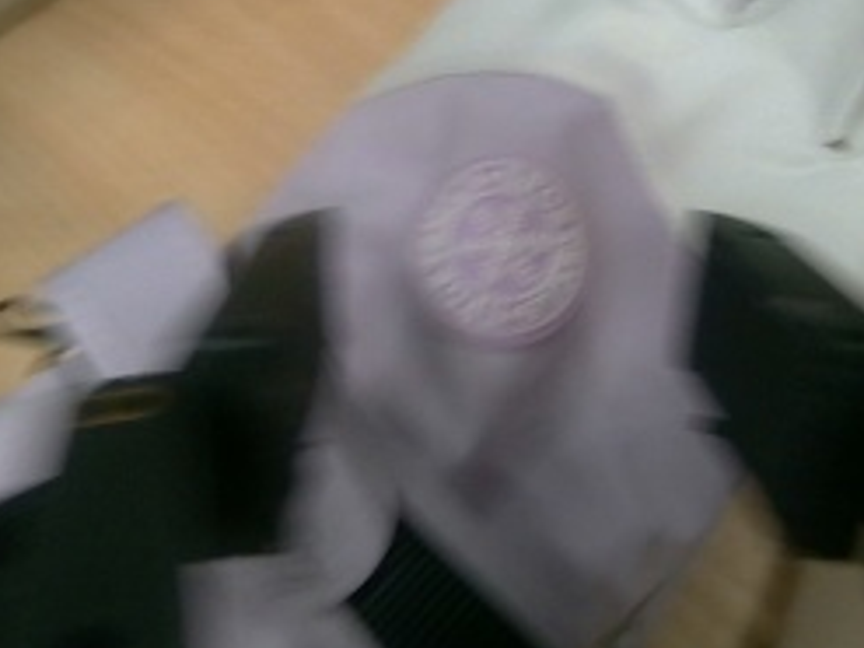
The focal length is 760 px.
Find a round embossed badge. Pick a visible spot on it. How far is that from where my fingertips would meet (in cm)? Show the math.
Where the fingertips would meet: at (496, 281), depth ≈ 11.2 cm
Round embossed badge: at (501, 232), depth ≈ 9.8 cm
Ahead = object depth − fingertip depth = 9.8 − 11.2 = -1.4 cm
Right of the fingertips ≈ 0.0 cm
Down from the fingertips ≈ -0.7 cm
Straight-line distance = √(ahead² + right² + down²) = √((-1.4)² + 0.0² + (-0.7)²) = 1.6 cm
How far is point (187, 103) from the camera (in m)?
0.232
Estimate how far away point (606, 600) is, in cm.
8.6
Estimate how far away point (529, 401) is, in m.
0.094
